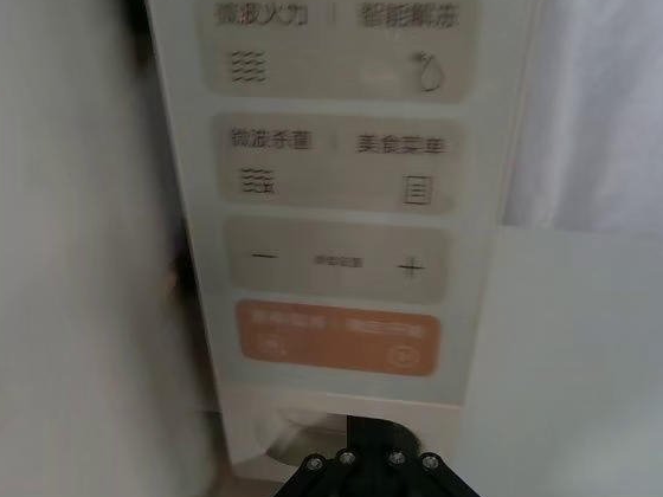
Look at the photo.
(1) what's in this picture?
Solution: it's a close-up of a microwave's control panel with chinese labels, with a black gripper at the bottom edge.
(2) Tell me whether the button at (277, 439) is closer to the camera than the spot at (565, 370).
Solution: Yes.
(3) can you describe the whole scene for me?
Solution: a pale appliance control panel fills the middle of the view, with beige button areas, chinese text and small icons, plus an orange section near the bottom. a black gripper with visible screws reaches in from below, in front of a rounded opening under the panel. the surroundings are blurry, with pale grey and white surfaces on both sides.
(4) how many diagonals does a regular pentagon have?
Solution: a regular pentagon has five diagonals.
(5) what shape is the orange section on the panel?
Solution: a rectangle with rounded corners
